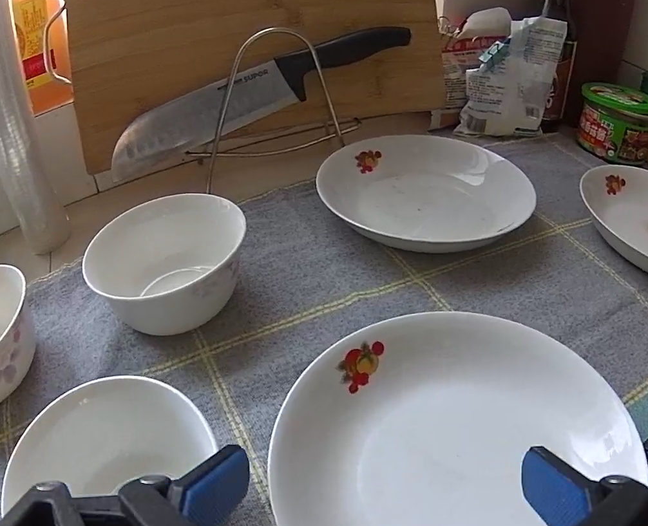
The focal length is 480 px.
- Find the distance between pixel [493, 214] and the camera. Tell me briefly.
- The depth of pixel [493, 214] is 39.1 centimetres.
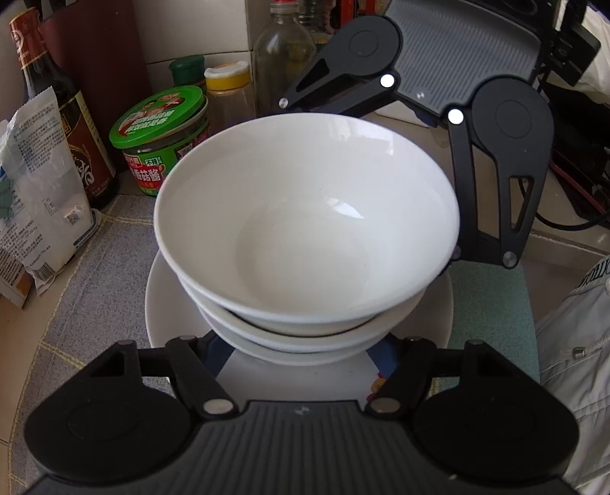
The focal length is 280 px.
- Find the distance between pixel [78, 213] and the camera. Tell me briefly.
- The depth of pixel [78, 213] is 20.5 centimetres.
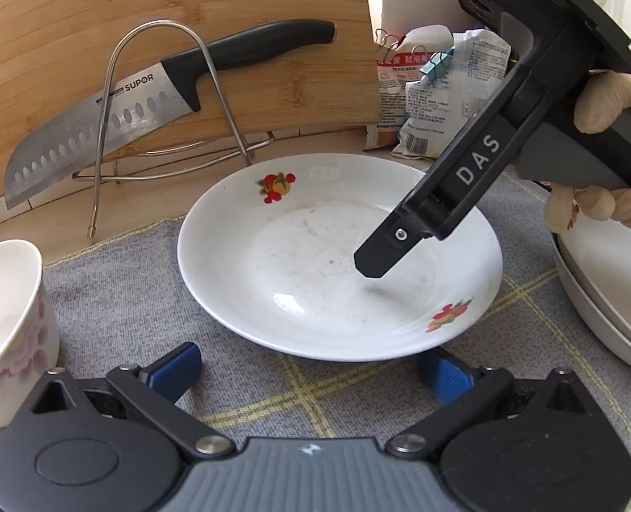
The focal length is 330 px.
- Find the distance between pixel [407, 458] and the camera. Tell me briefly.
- The depth of pixel [407, 458] is 5.6 centimetres.
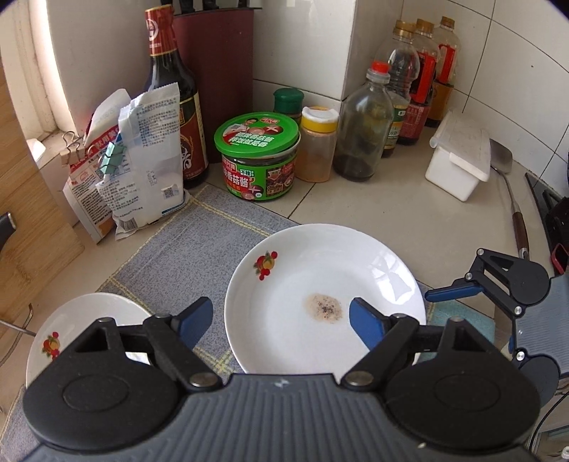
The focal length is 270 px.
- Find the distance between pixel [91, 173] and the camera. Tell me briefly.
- The depth of pixel [91, 173] is 25.2 centimetres.
